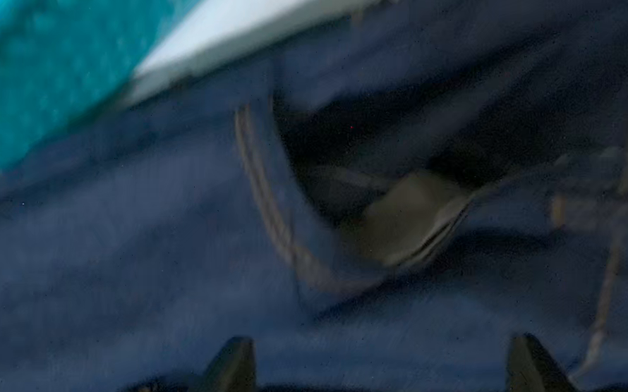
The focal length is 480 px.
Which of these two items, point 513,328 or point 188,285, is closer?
point 513,328

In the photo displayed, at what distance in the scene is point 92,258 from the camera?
0.587ft

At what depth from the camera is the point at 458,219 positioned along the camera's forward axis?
15.3cm

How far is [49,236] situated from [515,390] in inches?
6.15

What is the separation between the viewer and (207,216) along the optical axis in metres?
0.162

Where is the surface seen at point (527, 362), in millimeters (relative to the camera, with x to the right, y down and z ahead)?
(38, 27, 86)

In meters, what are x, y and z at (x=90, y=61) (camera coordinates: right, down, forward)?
(-0.081, -0.048, 0.182)

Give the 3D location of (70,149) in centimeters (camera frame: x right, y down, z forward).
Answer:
(-9.8, -2.0, 21.0)

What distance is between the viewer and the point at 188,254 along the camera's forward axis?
168 mm

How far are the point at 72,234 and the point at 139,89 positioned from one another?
73mm

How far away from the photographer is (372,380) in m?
0.174

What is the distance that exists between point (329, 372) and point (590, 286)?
89mm

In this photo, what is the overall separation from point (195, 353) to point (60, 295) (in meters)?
0.053

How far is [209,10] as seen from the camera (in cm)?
20.5

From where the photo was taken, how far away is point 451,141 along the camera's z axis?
15.8 cm

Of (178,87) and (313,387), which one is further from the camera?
(178,87)

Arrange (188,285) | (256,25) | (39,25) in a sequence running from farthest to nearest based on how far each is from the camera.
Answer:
(256,25) → (188,285) → (39,25)

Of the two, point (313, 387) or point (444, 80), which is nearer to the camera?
point (444, 80)

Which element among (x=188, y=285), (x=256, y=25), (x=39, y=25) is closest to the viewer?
(x=39, y=25)

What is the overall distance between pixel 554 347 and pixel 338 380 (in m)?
0.072

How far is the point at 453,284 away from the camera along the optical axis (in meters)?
0.152

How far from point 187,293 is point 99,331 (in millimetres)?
39

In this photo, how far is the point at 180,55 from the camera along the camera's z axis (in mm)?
213
